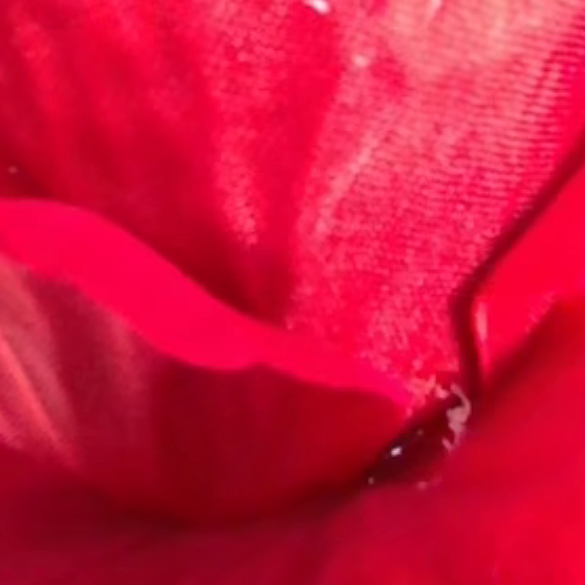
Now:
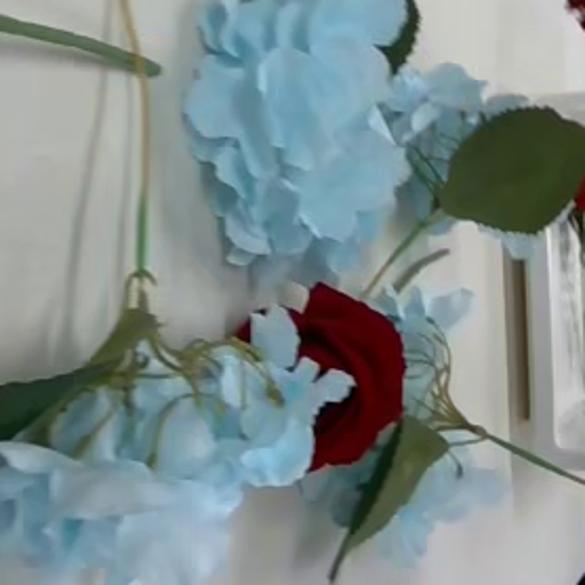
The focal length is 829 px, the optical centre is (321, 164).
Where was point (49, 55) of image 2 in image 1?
out of view
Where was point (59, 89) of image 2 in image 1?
out of view
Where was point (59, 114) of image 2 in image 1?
out of view
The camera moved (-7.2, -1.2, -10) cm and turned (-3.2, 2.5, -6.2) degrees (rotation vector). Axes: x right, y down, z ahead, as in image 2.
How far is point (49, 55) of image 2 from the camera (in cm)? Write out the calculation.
Match in image 1: out of view, so can't triangulate
Depth ≈ 33.9 cm
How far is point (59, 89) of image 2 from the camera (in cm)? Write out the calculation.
Match in image 1: out of view, so can't triangulate
Depth ≈ 34.2 cm
